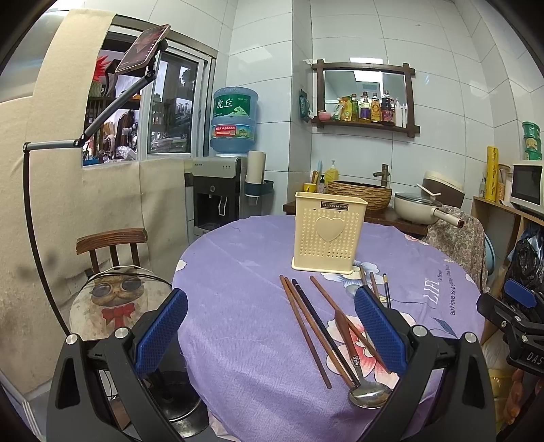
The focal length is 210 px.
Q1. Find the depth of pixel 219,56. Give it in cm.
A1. ~103.9 centimeters

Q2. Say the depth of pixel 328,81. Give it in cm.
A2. ~123.3 centimeters

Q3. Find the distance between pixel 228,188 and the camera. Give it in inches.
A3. ~40.4 inches

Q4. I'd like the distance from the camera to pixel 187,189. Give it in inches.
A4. ~44.7 inches

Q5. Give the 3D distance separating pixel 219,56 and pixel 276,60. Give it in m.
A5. ~0.425 meters

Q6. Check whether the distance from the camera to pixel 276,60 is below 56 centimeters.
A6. no

